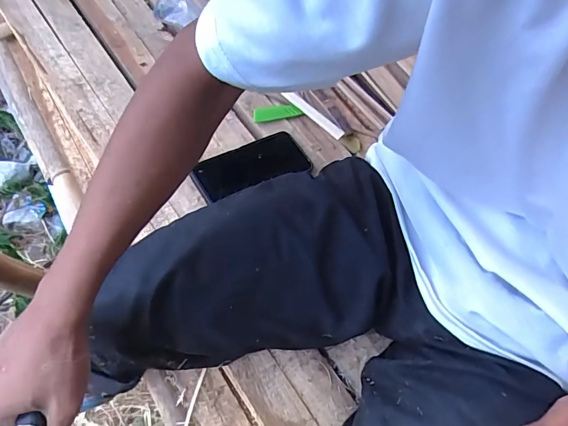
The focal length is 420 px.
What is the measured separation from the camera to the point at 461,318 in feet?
1.306

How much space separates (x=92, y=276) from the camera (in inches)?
12.20

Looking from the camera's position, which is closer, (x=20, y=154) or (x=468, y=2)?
(x=468, y=2)

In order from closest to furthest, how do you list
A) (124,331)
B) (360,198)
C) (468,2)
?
(468,2) < (124,331) < (360,198)

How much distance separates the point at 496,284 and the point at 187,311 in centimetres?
28.3

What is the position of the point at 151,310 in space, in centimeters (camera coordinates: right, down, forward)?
(-13.2, 9.7, 40.3)

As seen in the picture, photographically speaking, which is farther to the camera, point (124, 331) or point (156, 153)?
point (124, 331)

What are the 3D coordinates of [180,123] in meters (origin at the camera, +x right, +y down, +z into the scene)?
(-0.076, -0.066, 0.298)

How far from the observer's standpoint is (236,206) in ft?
1.481

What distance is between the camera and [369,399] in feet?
1.433

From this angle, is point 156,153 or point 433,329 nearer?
point 156,153

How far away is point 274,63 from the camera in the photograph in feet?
0.884

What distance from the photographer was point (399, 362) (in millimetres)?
429

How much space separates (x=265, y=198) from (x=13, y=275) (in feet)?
1.054

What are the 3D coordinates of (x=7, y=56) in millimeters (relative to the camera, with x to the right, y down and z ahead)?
(-569, -323, 808)

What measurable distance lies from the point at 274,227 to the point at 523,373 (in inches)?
10.31

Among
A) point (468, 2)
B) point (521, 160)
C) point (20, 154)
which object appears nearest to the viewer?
point (468, 2)

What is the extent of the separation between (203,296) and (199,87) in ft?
0.693

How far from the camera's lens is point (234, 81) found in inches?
11.62

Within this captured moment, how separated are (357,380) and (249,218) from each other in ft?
0.788

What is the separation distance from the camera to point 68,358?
305 millimetres

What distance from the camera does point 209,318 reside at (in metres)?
0.413

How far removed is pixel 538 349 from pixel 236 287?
0.891 feet
